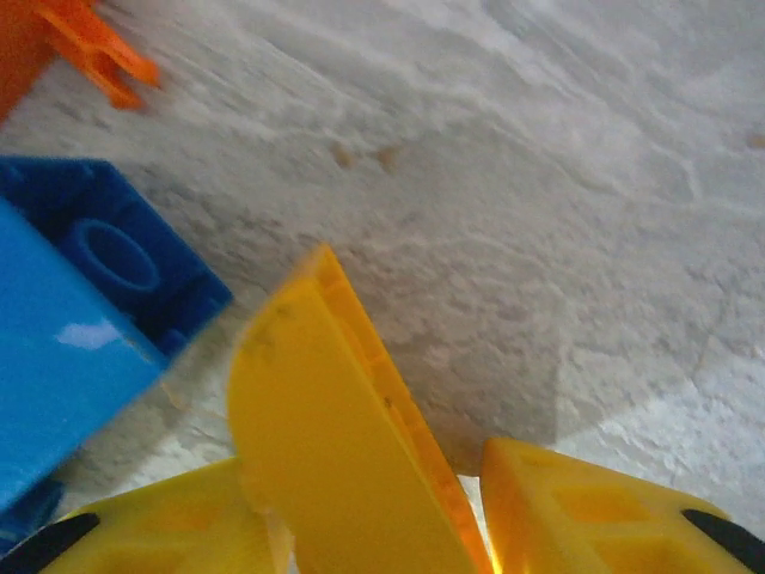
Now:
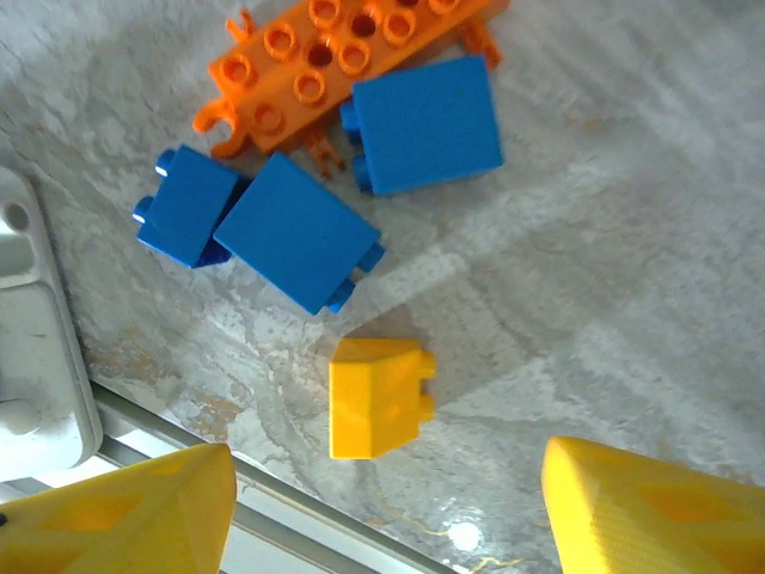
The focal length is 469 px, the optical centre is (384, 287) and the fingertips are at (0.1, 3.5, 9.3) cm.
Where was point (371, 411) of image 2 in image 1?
out of view
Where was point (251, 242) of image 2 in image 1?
out of view
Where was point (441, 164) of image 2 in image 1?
out of view
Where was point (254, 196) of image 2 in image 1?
out of view
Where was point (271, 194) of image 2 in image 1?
out of view
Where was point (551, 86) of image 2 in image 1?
[288, 96]
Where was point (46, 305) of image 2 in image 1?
out of view
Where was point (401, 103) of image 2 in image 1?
out of view
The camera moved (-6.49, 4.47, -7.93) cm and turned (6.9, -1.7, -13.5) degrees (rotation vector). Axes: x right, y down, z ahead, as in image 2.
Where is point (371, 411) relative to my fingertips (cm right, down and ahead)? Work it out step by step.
Match in image 1: out of view, so can't triangulate
Estimated depth: about 14.3 cm
Right of the camera = (x - centre x) * depth / focal length = (371 - 384) * 14.3 / 469 = -0.4 cm
Down from the camera = (y - centre y) * depth / focal length = (411 - 287) * 14.3 / 469 = 3.8 cm
From the fingertips = (right, down, depth) - fingertips = (-0.4, 3.8, 14.3) - (0.1, 3.5, 9.3) = (-0.5, 0.3, 5.0) cm
Between the fingers? no
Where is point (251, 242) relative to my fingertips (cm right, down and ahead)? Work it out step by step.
Match in image 1: out of view, so can't triangulate
Estimated depth: about 13.6 cm
Right of the camera = (x - centre x) * depth / focal length = (251 - 384) * 13.6 / 469 = -3.9 cm
Down from the camera = (y - centre y) * depth / focal length = (242 - 287) * 13.6 / 469 = -1.3 cm
From the fingertips = (right, down, depth) - fingertips = (-3.9, -1.3, 13.6) - (0.1, 3.5, 9.3) = (-4.0, -4.8, 4.3) cm
Between the fingers? no
